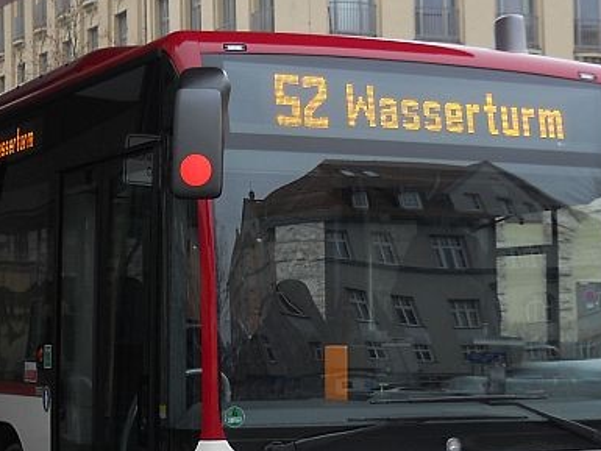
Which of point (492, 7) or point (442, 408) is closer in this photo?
point (442, 408)

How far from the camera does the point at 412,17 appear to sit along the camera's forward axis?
46160mm

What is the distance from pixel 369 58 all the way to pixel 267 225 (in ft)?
3.56

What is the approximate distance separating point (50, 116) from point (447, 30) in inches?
1495

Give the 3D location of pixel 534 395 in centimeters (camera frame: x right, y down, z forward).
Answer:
(114, 83, 808)

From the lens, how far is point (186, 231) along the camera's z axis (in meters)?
7.62

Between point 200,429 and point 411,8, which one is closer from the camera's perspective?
point 200,429

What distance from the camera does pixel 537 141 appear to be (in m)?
8.39

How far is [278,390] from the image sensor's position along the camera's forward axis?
24.9ft

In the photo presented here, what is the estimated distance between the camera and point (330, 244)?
7.76m

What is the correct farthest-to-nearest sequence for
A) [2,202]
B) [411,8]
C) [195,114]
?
[411,8]
[2,202]
[195,114]

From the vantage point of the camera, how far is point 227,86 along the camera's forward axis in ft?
24.6

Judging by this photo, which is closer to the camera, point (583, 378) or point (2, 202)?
point (583, 378)

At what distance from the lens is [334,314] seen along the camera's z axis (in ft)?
25.3

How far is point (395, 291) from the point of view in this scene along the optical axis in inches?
307

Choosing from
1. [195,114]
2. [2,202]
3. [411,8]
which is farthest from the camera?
[411,8]

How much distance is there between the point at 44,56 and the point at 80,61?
27477 millimetres

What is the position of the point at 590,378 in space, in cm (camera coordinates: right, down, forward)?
(144, 76, 826)

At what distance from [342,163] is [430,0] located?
39.3 m

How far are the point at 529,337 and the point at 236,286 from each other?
152 centimetres

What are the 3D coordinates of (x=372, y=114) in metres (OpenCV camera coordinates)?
(0.35, -0.54, 8.08)

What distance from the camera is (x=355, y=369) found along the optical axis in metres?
7.72

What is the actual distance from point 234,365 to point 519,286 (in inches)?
59.3
